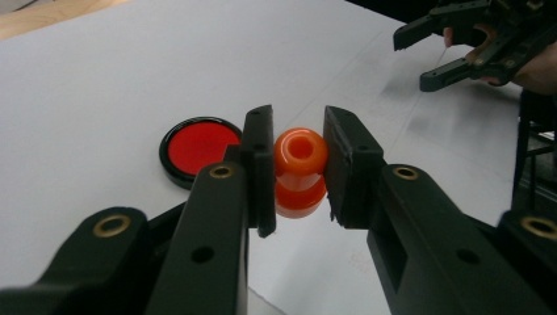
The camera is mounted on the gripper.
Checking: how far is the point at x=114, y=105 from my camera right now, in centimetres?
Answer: Around 25.5 centimetres.
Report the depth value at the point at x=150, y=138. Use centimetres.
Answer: Around 23.7 centimetres.
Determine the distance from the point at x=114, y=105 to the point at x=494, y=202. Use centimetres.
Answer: Around 34.4 centimetres.
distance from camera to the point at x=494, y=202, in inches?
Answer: Around 9.5 inches.
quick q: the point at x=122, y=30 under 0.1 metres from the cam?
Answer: No.
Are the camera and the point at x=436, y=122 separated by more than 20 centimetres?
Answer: Yes.
